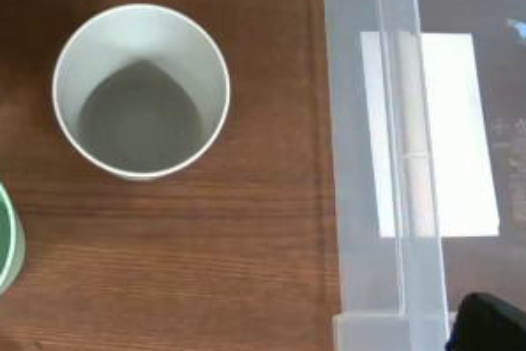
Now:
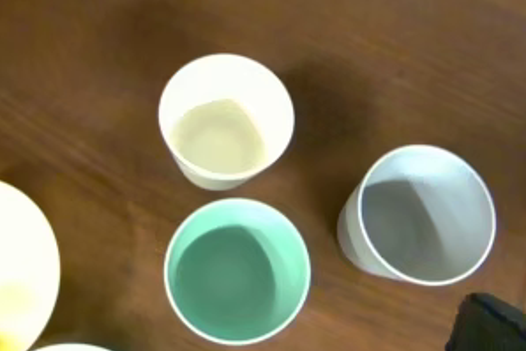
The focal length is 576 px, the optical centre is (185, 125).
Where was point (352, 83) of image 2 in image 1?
out of view
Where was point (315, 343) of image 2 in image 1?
[101, 282]
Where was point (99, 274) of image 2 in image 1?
out of view
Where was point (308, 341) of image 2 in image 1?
[92, 283]
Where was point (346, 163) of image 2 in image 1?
hidden
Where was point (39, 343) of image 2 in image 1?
out of view
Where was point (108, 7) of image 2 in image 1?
out of view
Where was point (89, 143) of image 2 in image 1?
out of view
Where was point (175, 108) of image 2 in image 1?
out of view
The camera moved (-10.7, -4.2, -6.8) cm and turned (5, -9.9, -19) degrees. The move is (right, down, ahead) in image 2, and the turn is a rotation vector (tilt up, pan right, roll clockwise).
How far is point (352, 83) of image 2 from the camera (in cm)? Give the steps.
In image 1: out of view, so can't triangulate
Depth by eye ≈ 43.2 cm
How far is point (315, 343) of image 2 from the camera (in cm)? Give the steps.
In image 1: (101, 282)
Lens distortion: small
Corrected for the turn = (101, 282) rotated by (-5, 9.9, 19) degrees = (143, 313)
Parallax in x = 143 - 315 = -172 px
Pixels from centre = 143 - 185 = -42 px
Depth = (focal length × move right - pixels from centre × move ahead) / parallax = (576 × (-10.7) - (-42) × (-6.8)) / (-172) = (-6163.2 - 285.6) / (-172) = -6448.8 / (-172) = 37.5 cm
